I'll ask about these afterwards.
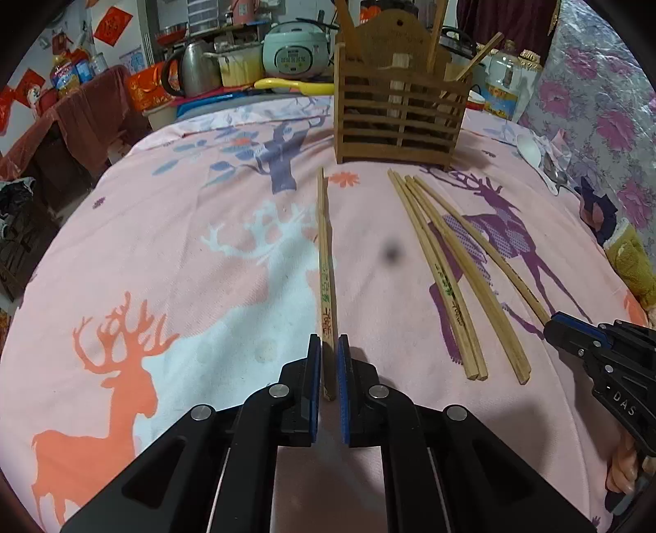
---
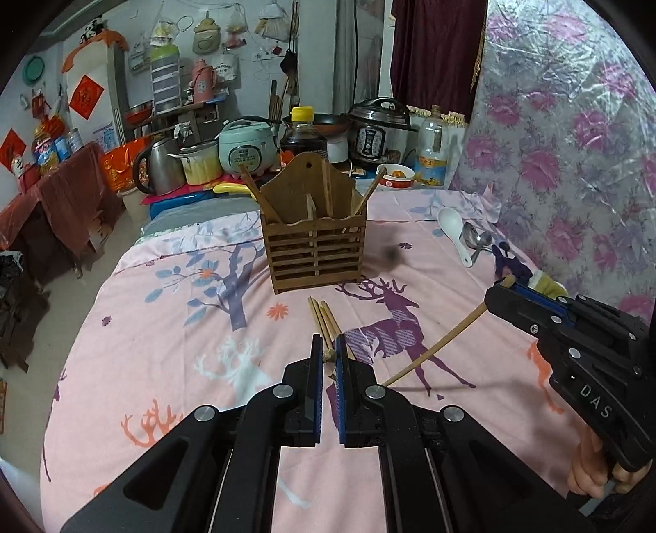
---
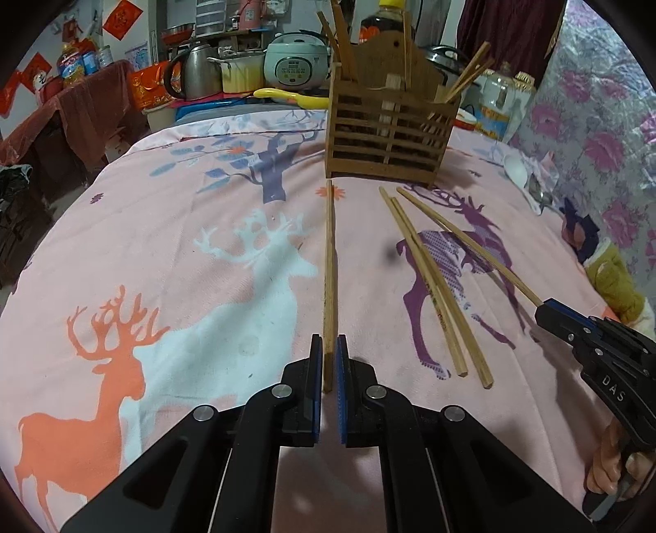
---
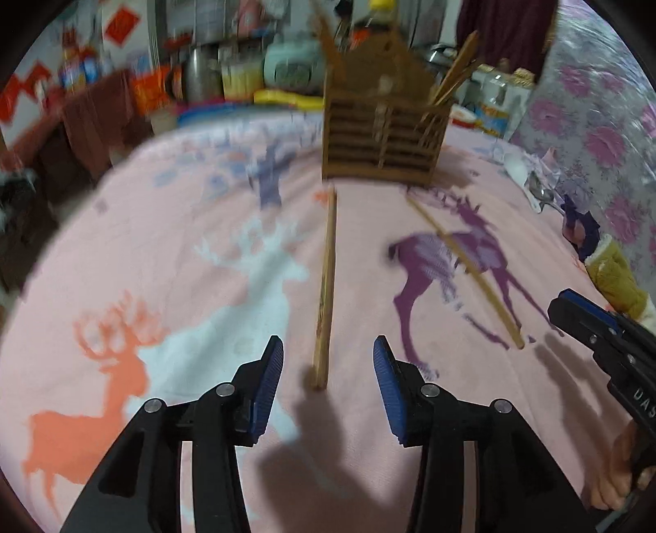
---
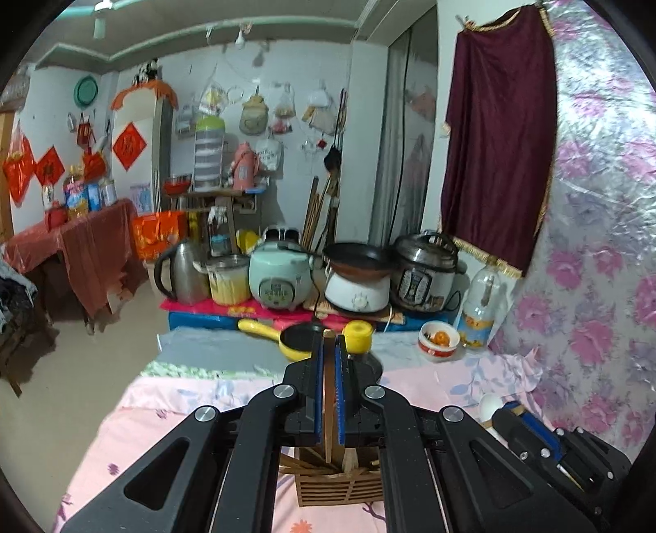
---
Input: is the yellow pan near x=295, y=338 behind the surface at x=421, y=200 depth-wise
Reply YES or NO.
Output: NO
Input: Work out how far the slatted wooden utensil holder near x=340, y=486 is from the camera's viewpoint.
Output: 23.8 cm
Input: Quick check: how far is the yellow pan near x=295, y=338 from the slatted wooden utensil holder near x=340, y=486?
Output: 43.4 cm
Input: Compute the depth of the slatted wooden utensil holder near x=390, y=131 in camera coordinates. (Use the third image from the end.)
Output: 24.0 cm
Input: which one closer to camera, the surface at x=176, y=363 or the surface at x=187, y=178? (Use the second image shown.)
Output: The surface at x=176, y=363
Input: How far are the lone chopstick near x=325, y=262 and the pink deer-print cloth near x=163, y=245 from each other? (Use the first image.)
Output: 13.4 cm
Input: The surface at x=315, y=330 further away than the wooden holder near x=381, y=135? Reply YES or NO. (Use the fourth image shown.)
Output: NO
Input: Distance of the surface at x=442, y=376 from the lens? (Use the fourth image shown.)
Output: 14.4 cm
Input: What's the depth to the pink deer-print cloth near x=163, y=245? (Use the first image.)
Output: 17.3 cm
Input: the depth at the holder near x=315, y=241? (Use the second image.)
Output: 35.0 cm
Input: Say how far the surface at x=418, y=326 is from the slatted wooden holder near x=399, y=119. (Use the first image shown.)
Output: 21.4 cm
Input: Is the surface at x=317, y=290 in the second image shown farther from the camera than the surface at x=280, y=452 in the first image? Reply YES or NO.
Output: YES
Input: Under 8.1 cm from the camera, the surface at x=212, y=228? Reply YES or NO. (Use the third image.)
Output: NO
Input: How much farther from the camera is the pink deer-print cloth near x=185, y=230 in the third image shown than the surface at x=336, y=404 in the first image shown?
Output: 8.1 cm
